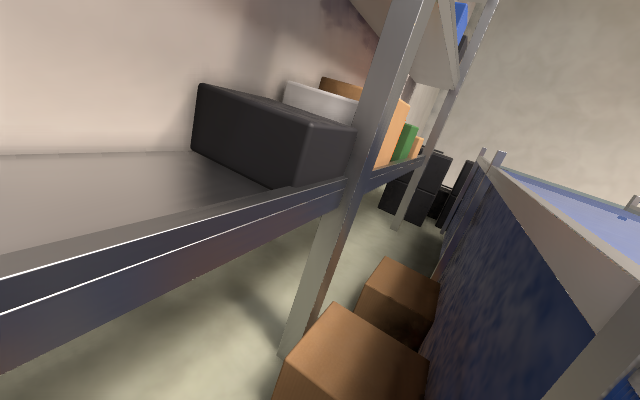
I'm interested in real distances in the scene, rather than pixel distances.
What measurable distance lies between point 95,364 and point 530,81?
5977mm

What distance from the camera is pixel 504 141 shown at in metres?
4.731

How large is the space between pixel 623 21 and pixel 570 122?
1.417 m

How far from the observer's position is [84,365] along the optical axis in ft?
2.557

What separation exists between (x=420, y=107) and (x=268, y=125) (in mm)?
4172

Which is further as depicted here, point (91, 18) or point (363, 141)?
point (363, 141)

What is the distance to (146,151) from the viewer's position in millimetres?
561

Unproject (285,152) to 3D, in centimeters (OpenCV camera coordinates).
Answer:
(-6.6, -9.1, 52.1)

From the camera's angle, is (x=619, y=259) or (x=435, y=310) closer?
(x=619, y=259)

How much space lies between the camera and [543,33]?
4.252 m

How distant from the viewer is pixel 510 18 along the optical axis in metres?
4.403

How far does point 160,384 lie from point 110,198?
71.2 centimetres

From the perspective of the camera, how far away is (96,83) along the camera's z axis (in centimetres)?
44.5

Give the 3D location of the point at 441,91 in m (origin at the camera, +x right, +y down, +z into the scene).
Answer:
(2.254, -2.013, 5.039)

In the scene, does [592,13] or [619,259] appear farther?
[592,13]

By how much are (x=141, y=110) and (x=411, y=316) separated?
3.778ft

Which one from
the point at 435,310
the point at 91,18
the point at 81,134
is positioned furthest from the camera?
the point at 435,310

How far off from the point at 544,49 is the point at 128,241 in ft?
19.640

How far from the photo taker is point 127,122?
0.508 m

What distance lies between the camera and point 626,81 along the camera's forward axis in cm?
393.3

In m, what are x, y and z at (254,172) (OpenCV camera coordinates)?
(-0.137, -0.057, 0.566)

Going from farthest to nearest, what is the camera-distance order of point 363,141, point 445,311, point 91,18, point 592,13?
point 592,13, point 445,311, point 363,141, point 91,18

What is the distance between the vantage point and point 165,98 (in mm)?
550
